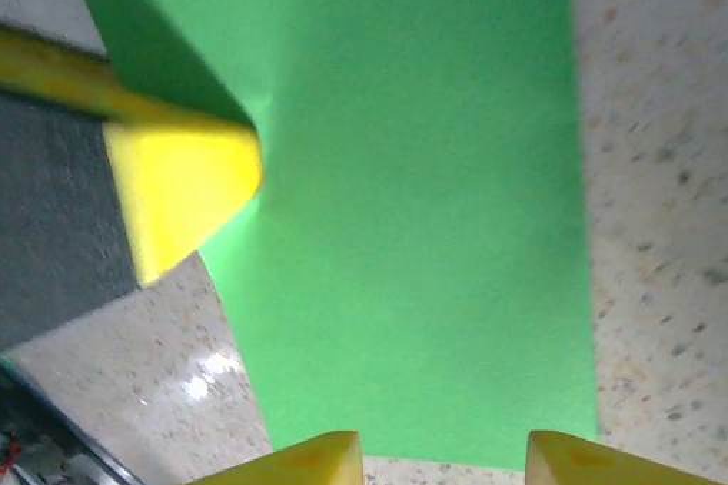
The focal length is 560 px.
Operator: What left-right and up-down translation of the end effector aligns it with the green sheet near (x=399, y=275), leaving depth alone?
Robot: Left by 1 centimetre, then up by 0 centimetres.
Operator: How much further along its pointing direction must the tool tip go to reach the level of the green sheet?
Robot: 6 centimetres.
